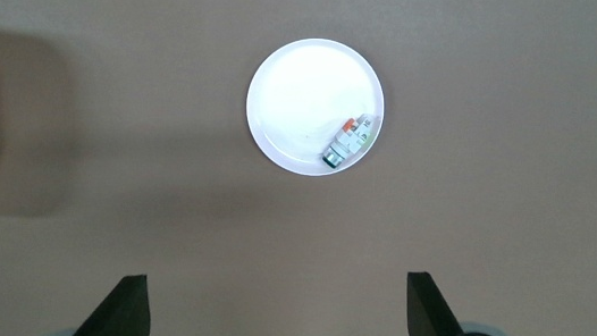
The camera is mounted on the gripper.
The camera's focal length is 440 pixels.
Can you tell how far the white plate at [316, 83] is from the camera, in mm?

About 601 millimetres from the camera.

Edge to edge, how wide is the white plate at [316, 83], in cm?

18.3 centimetres, roughly.

